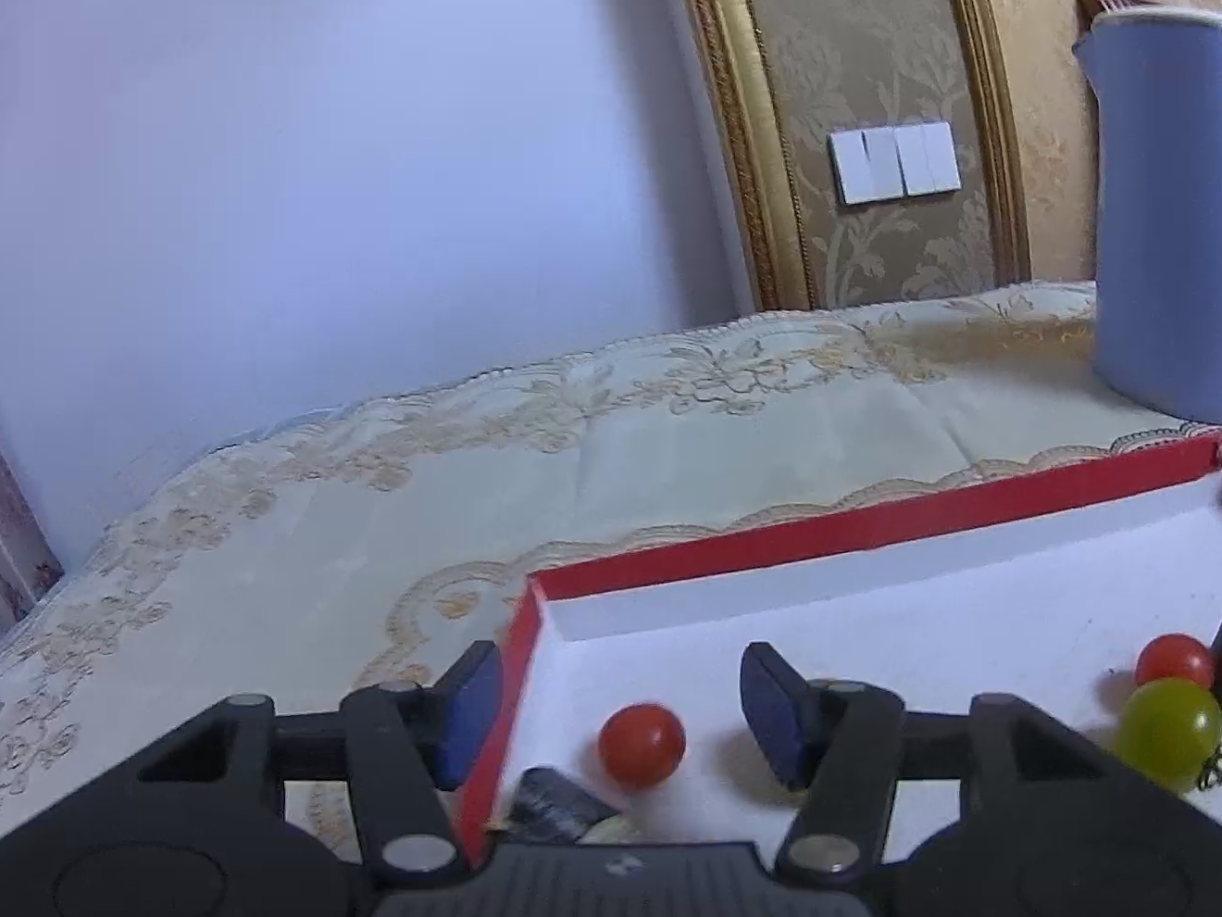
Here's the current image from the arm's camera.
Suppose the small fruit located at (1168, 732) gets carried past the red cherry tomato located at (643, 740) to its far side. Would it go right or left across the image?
left
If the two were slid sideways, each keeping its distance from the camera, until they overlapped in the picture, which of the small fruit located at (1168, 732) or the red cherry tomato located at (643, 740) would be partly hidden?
the red cherry tomato
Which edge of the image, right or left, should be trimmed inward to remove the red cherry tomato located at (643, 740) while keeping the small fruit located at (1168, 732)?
left
